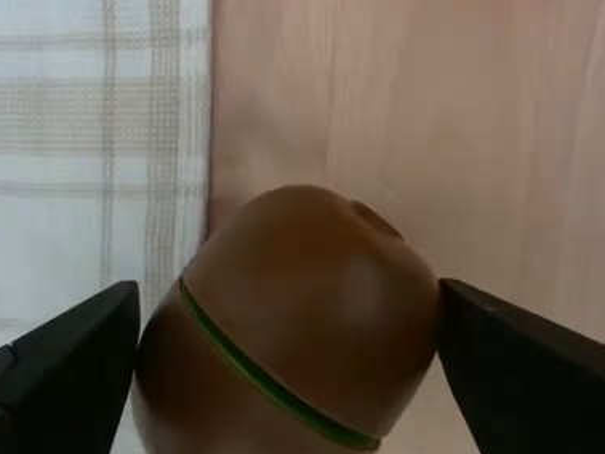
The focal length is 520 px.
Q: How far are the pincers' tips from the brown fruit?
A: approx. 2.7 cm
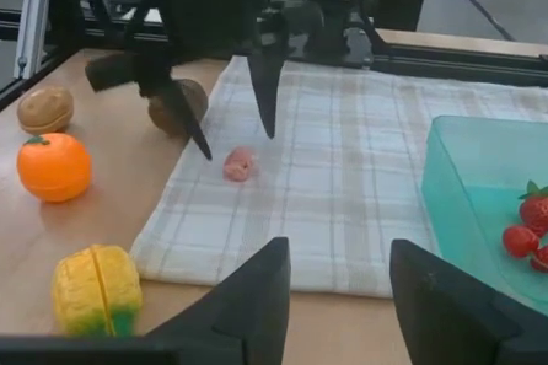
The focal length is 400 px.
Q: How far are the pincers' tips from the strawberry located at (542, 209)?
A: approx. 27.7 cm
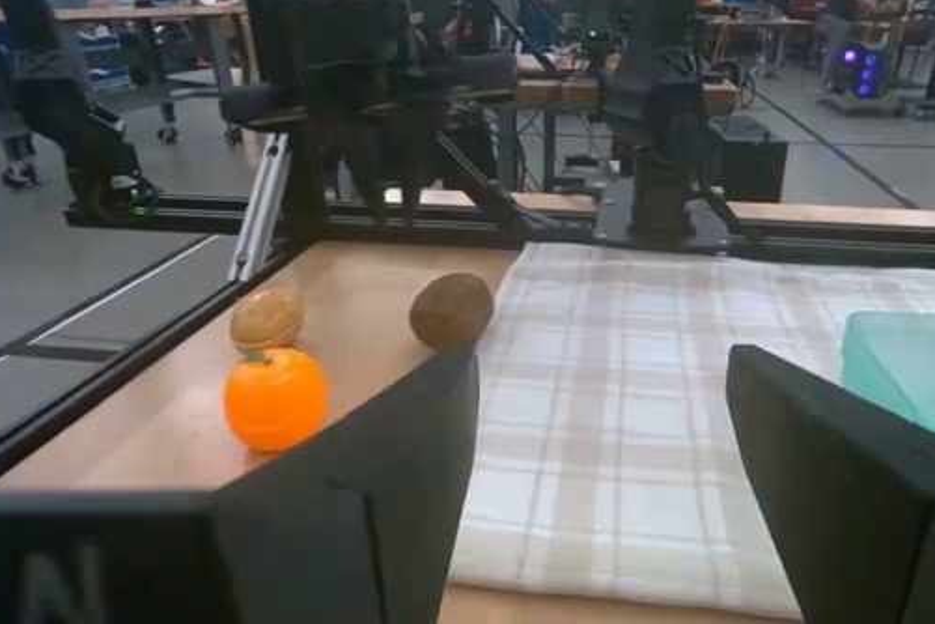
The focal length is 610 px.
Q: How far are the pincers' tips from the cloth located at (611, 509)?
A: approx. 20.1 cm
